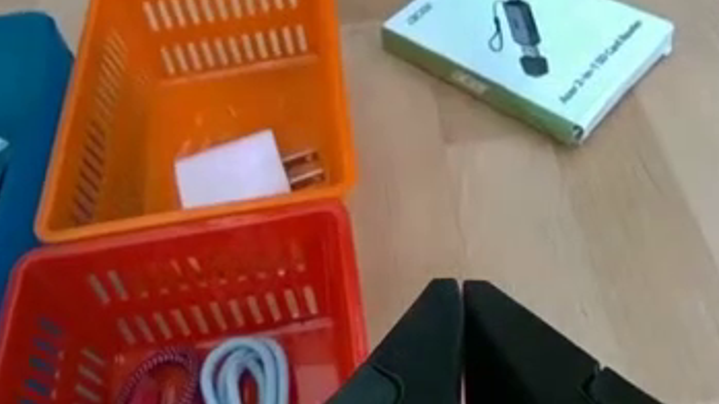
Operator: Tell me if the spot at [33, 227] is nearer to the camera than 43cm. Write 1 for yes and 0 for no.
Robot: 1
Operator: Along the viewing direction, how far away is the spot at [604, 225]? In centimetres, please. Roughly is fine. Digits only.
Robot: 27
Operator: I need the actual distance from the spot at [254, 91] to the spot at [132, 258], not the on-screen one. In centimetres, please. Roughly is fine. Digits only.
Robot: 14
Operator: The spot at [200, 137] vs the spot at [305, 231]: is the first one farther from the camera? Write 1 for yes and 0 for no.
Robot: 1
Operator: For this image, determine the depth of the spot at [132, 258]. In centimetres, please. Roughly is fine. Digits only.
Robot: 23
Operator: Ranking the spot at [254, 91] and the spot at [419, 380] by distance from the camera, which comes out farther?
Robot: spot at [254, 91]
Operator: Give the 3D distance separating the spot at [200, 137] and the spot at [33, 227]. In centimetres, please. Roughly is fine. Digits only.
Robot: 10
Operator: Checking: how far is the spot at [604, 225] from the spot at [305, 231]? In centimetres, please. Roughly is fine. Digits only.
Robot: 12
